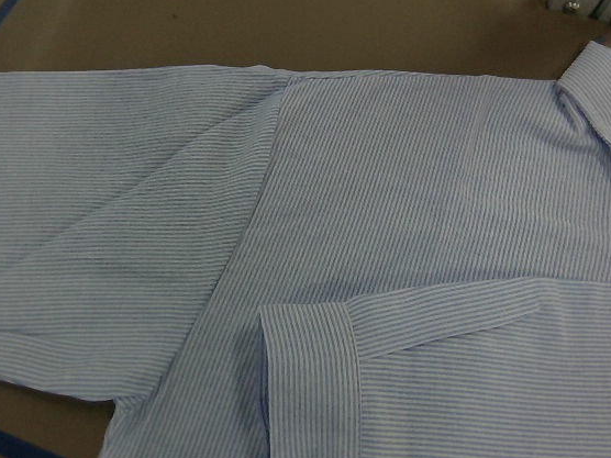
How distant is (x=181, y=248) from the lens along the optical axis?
0.948ft

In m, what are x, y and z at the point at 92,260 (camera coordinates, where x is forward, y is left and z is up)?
(0.286, 0.121, -0.018)

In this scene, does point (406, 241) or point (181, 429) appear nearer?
point (181, 429)

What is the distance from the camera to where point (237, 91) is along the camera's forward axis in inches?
13.04

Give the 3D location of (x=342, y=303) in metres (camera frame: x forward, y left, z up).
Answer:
(0.254, -0.018, -0.037)

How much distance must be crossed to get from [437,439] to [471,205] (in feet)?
0.43

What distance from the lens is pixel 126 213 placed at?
29.7 centimetres

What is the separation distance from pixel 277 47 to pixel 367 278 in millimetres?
173

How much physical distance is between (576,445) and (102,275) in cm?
26.0

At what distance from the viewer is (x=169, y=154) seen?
31.3cm

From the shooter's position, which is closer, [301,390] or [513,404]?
[301,390]

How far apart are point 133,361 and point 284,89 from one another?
191 mm

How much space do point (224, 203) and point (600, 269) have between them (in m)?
0.22

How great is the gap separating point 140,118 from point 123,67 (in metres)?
0.04

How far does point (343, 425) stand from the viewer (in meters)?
0.23

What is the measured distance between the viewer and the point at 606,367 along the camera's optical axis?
0.27 m

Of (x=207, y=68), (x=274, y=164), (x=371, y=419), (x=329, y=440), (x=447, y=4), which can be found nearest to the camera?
(x=329, y=440)

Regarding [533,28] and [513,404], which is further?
[533,28]

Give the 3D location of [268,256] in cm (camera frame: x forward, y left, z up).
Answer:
(28.8, 2.1, -1.6)

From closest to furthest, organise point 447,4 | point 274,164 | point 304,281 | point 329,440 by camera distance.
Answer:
point 329,440 → point 304,281 → point 274,164 → point 447,4

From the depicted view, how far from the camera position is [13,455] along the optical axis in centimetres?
24.7

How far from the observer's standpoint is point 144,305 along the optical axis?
27.7cm

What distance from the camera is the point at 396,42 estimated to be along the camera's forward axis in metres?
0.35
